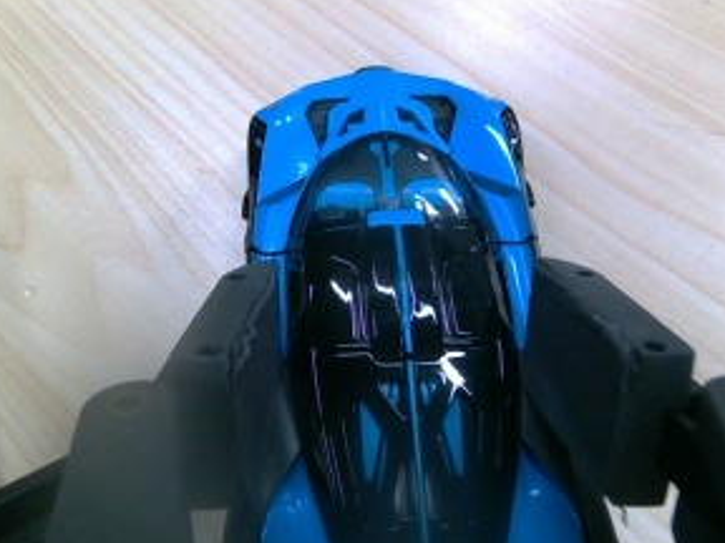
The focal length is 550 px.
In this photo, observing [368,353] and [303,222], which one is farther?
[303,222]

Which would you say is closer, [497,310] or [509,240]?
[497,310]

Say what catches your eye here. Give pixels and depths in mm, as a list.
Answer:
- car (396, 282): 102 mm

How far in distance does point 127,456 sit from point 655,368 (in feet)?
0.20

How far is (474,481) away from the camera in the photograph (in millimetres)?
92

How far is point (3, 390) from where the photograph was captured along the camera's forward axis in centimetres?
13.0

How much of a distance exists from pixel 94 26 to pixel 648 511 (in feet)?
0.70

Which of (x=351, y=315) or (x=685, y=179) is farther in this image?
(x=685, y=179)

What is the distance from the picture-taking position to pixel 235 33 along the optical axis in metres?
0.18

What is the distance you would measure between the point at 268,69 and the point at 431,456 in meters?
0.14

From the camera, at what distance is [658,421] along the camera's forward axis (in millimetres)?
68

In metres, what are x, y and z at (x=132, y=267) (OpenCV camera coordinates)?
(-0.061, -0.001, 0.144)

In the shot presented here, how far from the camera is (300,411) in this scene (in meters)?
0.09

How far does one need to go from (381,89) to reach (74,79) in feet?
0.34

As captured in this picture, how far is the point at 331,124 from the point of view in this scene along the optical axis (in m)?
0.14

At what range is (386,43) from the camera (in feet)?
0.59

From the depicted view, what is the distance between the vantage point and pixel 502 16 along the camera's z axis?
0.18 metres

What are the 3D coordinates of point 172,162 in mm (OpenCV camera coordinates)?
(-56, -32, 159)
